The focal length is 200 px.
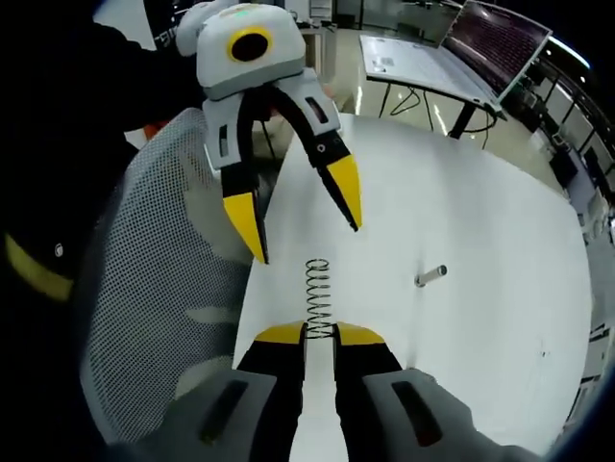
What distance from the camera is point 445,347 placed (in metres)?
0.20

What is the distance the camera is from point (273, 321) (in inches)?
8.80

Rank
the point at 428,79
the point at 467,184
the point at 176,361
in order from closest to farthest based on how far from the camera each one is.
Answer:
1. the point at 176,361
2. the point at 428,79
3. the point at 467,184

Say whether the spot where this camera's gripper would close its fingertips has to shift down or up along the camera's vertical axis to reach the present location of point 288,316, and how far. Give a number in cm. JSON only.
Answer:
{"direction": "down", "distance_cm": 3.3}

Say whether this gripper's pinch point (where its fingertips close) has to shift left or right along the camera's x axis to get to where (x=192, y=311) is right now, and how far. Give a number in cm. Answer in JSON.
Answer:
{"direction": "left", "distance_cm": 15.2}

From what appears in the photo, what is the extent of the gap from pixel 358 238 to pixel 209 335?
0.24 metres

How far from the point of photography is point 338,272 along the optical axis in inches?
9.71

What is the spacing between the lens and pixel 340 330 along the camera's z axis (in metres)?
0.10

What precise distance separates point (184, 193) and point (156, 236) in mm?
56

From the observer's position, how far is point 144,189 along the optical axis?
0.473 ft

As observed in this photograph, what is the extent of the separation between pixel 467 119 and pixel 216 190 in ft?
2.15

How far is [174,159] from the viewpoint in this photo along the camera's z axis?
6.50 inches

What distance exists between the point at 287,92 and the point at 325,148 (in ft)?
0.17

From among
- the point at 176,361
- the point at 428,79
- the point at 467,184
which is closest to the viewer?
the point at 176,361

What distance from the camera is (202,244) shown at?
22.0cm

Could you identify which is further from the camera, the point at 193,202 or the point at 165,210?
the point at 193,202

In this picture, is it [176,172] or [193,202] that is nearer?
[176,172]

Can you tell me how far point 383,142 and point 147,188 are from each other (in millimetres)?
377

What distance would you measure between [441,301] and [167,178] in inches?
14.09

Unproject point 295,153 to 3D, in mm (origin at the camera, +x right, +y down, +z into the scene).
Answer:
(-34, -142, 332)

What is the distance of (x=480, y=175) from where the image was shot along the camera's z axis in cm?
31.6

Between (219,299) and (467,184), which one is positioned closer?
(219,299)

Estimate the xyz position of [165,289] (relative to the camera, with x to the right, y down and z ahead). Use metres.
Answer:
(-0.163, 0.058, 0.174)

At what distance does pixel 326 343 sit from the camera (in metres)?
0.21

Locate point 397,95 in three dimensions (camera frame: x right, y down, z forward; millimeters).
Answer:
(842, -1432, 1608)

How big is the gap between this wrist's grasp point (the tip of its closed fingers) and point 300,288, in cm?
11.6

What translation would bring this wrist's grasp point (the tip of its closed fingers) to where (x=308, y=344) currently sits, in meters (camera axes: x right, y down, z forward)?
(-0.011, 0.063, 0.087)
